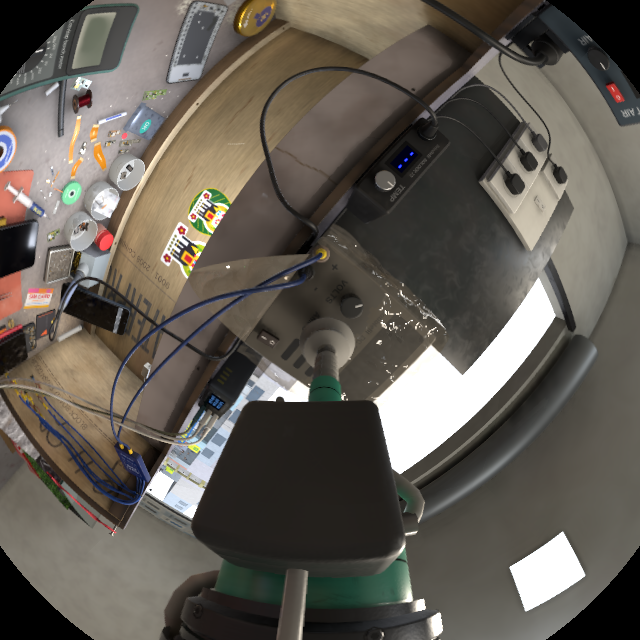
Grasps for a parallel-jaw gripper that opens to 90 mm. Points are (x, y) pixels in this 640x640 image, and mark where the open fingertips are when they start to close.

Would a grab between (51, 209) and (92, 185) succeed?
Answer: No

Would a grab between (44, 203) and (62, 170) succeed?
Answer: No

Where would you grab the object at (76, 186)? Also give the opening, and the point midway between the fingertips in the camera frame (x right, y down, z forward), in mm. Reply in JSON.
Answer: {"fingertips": [[64, 209], [78, 175]], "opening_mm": 58, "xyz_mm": [-375, -192, 170]}

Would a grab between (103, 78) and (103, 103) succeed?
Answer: No

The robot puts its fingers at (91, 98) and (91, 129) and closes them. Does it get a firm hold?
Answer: No

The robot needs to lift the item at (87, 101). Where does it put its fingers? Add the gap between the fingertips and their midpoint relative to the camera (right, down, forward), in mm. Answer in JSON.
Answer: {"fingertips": [[80, 84], [80, 116]], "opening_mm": 49, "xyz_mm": [-291, -266, 78]}

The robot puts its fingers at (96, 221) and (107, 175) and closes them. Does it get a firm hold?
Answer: Yes

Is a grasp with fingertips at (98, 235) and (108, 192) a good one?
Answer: No

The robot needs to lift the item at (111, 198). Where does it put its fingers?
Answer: [[90, 213], [107, 181]]

